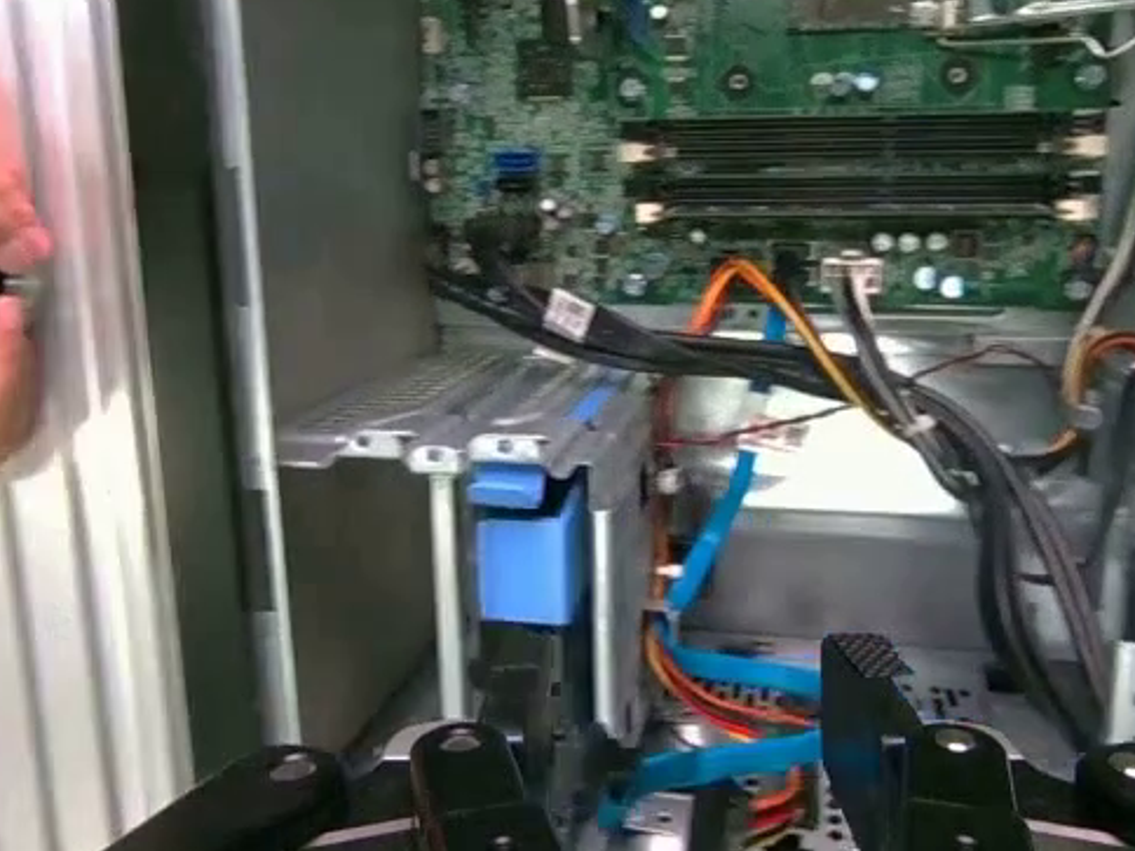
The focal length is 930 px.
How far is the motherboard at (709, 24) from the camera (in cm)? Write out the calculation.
Real size ≈ 24.4 cm
Edge pixels: (423, 24), (1126, 24)
Size in pixels = 1126 - 423 = 703 px
Distance from the camera = focal length · real size / size in pixels = 930 · 24.4 / 703 = 32.3 cm
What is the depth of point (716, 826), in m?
0.194
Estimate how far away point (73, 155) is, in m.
0.413
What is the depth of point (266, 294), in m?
0.235
